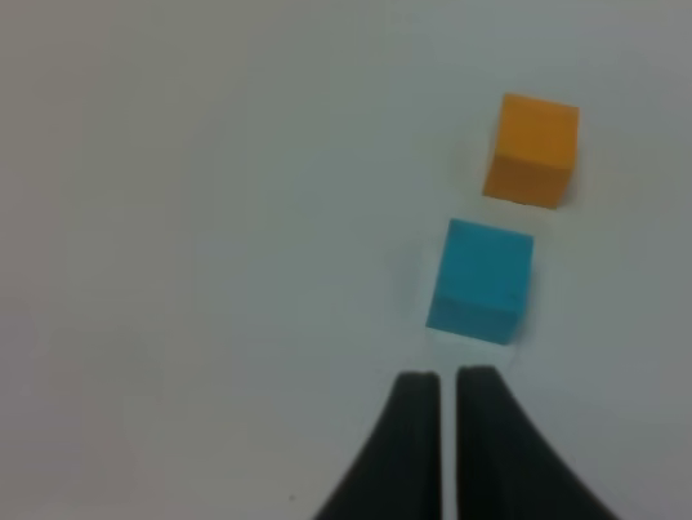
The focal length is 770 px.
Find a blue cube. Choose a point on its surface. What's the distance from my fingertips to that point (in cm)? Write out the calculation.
Where the fingertips would meet: at (439, 415), depth ~ 12.0 cm
Blue cube: at (480, 278), depth ~ 34.7 cm
Ahead = object depth - fingertip depth = 34.7 - 12.0 = 22.7 cm
Right of the fingertips ~ 2.7 cm
Down from the fingertips ~ -0.3 cm
Total distance = sqrt(ahead**2 + right**2 + down**2) = sqrt(22.7**2 + 2.7**2 + (-0.3)**2) = 22.9 cm
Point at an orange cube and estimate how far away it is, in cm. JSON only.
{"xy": [531, 150], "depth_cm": 38.4}
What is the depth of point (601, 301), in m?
0.39
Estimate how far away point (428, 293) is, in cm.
37.9
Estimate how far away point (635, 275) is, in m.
0.40
